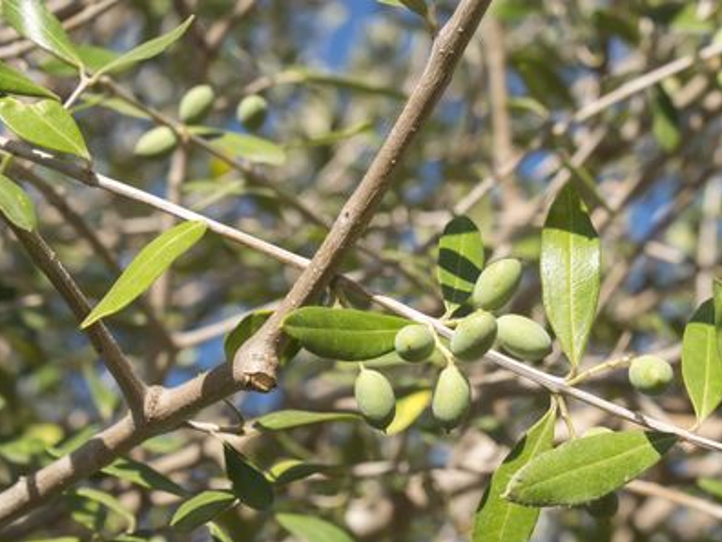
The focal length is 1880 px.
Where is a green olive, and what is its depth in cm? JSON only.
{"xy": [451, 398], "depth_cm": 51.5}
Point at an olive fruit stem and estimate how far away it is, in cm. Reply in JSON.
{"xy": [600, 369], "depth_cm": 53.0}
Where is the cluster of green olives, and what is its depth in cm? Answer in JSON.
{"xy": [458, 349], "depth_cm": 50.1}
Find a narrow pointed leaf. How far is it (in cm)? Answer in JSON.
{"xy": [505, 517], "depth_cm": 54.0}
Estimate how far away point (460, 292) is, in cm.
55.3
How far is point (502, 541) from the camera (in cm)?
53.8
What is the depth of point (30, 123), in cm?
55.5
